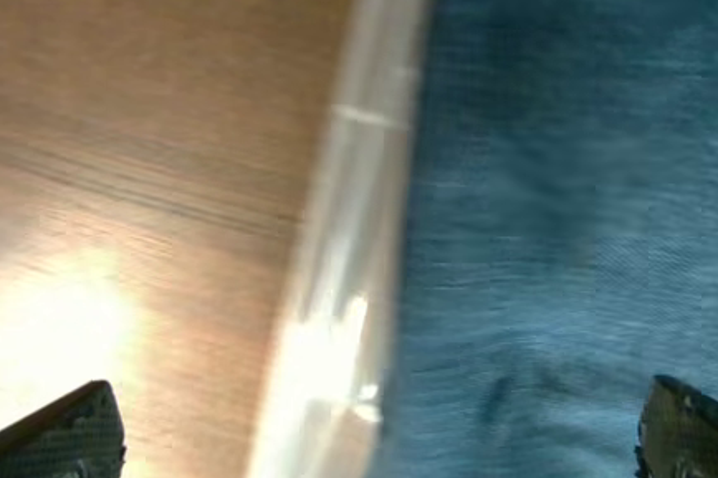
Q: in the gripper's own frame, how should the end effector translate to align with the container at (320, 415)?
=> Left by 34 mm / down by 150 mm
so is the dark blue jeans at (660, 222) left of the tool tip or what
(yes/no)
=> No
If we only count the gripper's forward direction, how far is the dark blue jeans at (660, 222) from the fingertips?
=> 134 mm
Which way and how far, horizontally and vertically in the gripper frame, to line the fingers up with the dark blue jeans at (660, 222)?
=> Right by 119 mm / down by 30 mm
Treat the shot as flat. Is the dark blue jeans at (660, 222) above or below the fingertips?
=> Above
